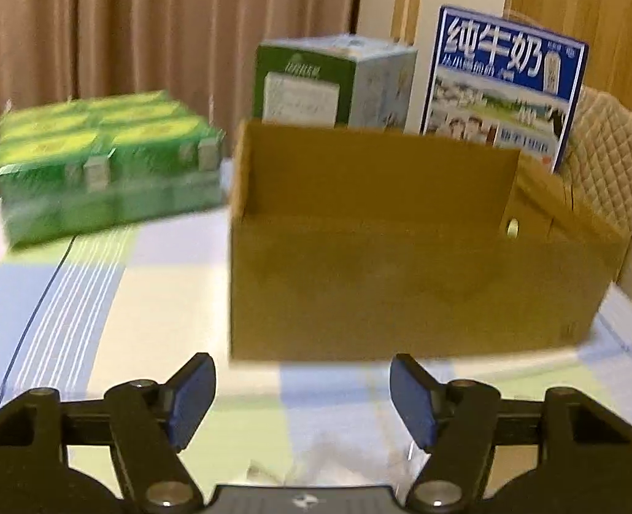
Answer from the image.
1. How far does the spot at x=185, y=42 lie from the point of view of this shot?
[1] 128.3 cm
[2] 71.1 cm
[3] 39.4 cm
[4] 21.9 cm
[1] 128.3 cm
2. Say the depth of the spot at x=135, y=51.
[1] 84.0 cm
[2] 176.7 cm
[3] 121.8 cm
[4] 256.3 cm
[3] 121.8 cm
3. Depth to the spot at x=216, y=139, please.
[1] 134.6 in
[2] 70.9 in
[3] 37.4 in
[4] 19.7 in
[4] 19.7 in
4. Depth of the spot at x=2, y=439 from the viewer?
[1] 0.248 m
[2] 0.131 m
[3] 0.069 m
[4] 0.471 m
[3] 0.069 m
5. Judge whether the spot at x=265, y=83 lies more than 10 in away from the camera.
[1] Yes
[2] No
[1] Yes
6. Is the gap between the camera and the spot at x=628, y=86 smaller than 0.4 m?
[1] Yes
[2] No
[2] No
